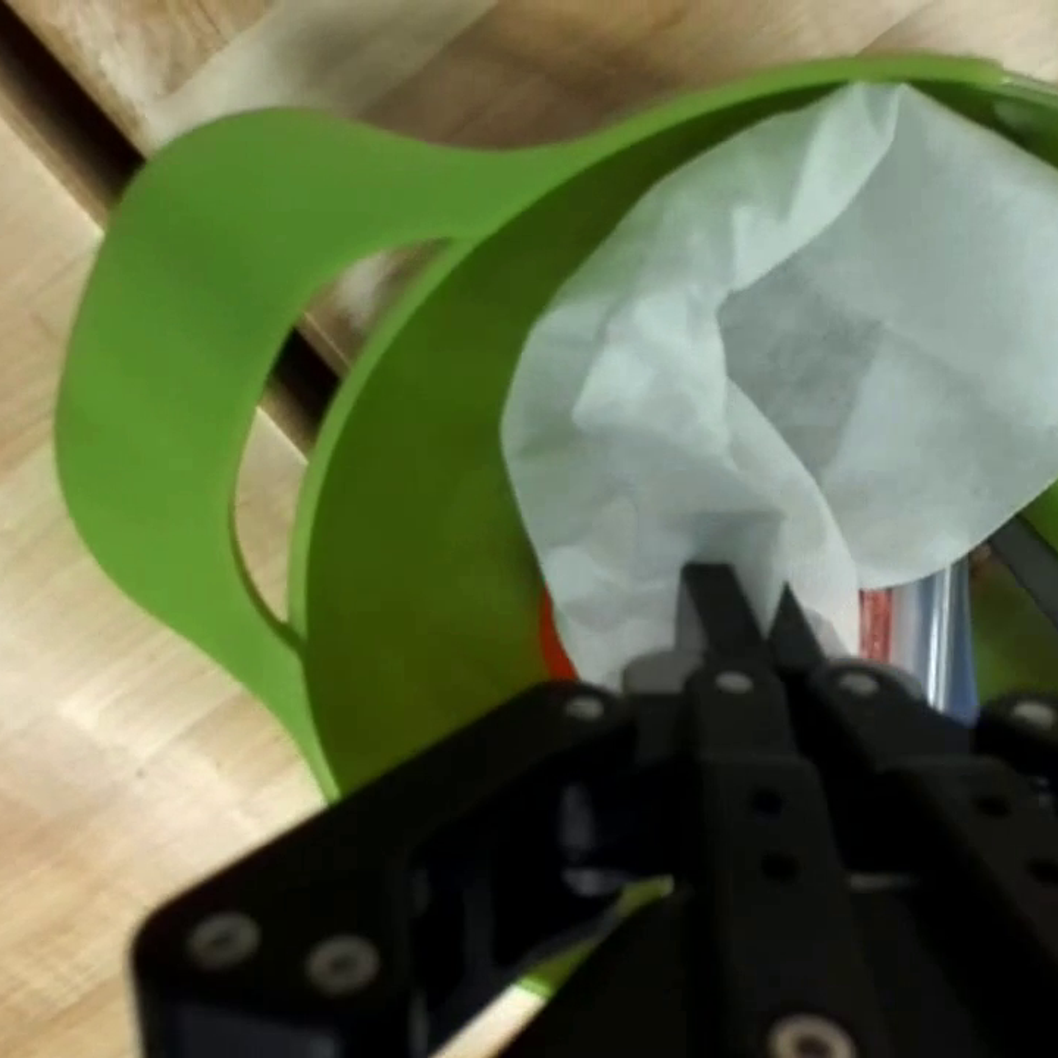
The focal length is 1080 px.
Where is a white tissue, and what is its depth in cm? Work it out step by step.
Position in the image: (875, 318)
Opposite edges: (548, 588), (1052, 169)
Size in the image = sqrt((1052 - 548)^2 + (588 - 169)^2) = 655 px
Actual size ≈ 10.1 cm
Depth = focal length * actual size / size in the image = 1080 * 10.1 / 655 = 16.7 cm
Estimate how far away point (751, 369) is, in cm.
18.0
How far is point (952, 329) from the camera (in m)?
0.172
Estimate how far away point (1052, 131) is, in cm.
16.2
